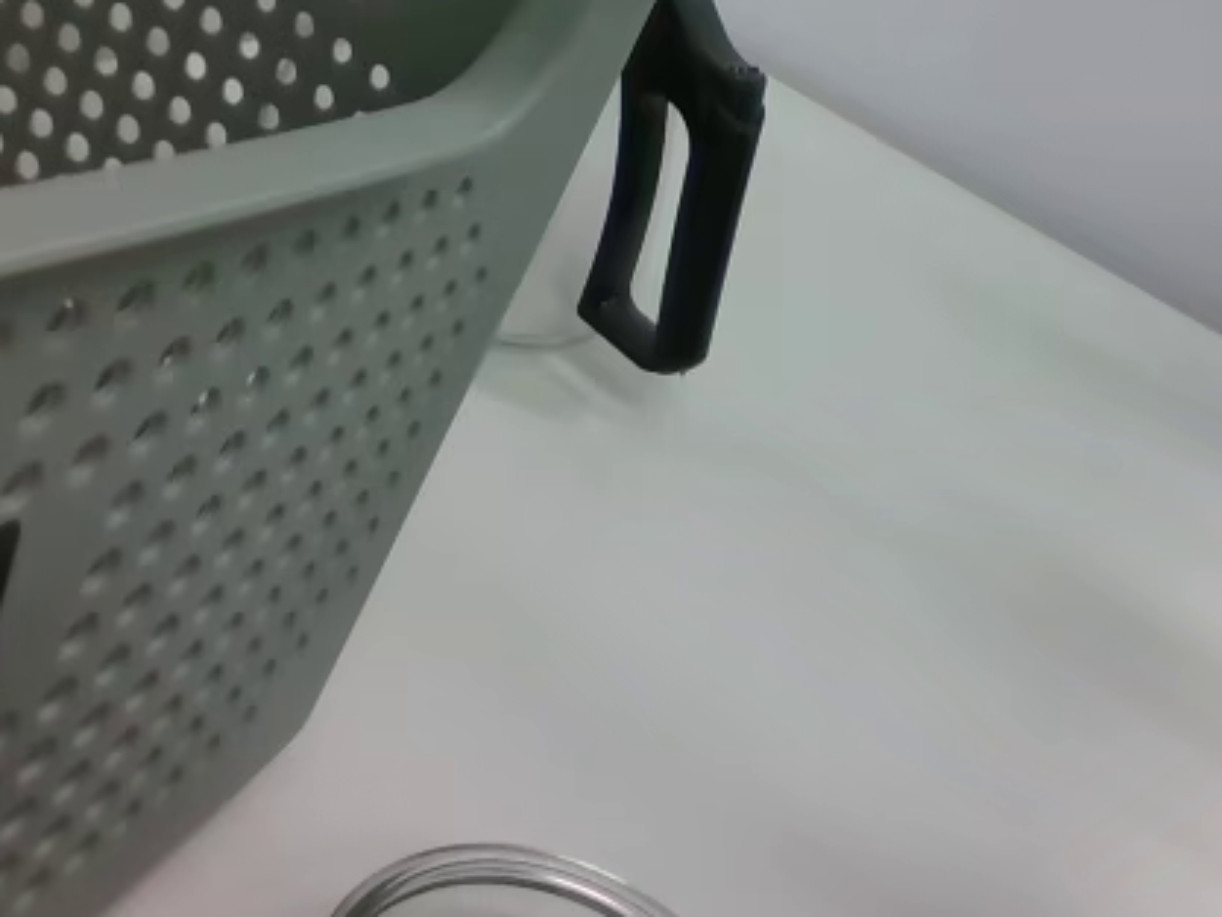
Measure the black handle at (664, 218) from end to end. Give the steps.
Real size ≈ 10.2 cm
Edges: (631, 358), (714, 7)
Size in the image = √((714 − 631)² + (358 − 7)²) = 361 px
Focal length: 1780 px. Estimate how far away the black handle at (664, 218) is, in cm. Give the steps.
Depth = focal length × real size ÷ size in the image = 1780 × 10.2 ÷ 361 = 50.3 cm
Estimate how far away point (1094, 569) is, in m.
0.570
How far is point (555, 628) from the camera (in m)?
0.423
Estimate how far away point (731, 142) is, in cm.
48.2
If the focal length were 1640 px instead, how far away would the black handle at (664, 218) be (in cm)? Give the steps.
Depth = focal length × real size ÷ size in the image = 1640 × 10.2 ÷ 361 = 46.3 cm
